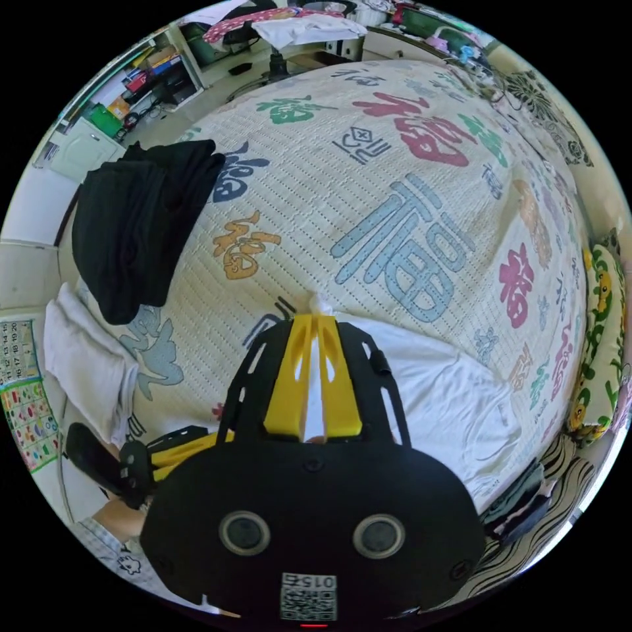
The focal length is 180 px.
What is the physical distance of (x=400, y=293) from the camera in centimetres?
16.0

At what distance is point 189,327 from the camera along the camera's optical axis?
164 mm

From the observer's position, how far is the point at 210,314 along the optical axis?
162 millimetres

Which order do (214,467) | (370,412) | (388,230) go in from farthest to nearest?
1. (388,230)
2. (370,412)
3. (214,467)

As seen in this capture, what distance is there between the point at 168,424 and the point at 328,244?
0.962ft

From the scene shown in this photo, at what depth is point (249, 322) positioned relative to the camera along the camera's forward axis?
0.532 ft

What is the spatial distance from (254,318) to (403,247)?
155mm

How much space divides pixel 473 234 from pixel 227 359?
303 millimetres

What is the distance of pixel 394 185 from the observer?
0.153 metres

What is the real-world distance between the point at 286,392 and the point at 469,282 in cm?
21.2

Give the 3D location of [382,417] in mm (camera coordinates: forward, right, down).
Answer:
(60, 24, 36)

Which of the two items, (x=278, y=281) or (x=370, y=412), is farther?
(x=278, y=281)

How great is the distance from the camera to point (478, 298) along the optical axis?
160 millimetres

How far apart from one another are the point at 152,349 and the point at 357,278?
24.4cm

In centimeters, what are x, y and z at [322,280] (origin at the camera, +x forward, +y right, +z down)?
(15.9, 0.5, -3.5)

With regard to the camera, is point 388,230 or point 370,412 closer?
point 370,412

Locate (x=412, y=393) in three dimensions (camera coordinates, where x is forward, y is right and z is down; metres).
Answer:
(0.166, 0.098, 0.075)

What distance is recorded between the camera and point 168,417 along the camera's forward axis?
173mm

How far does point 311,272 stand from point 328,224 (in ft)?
0.158

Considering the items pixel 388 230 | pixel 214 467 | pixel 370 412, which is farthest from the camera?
pixel 388 230

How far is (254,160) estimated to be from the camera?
150mm

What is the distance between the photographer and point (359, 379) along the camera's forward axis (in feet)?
0.245

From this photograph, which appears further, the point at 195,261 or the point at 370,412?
the point at 195,261
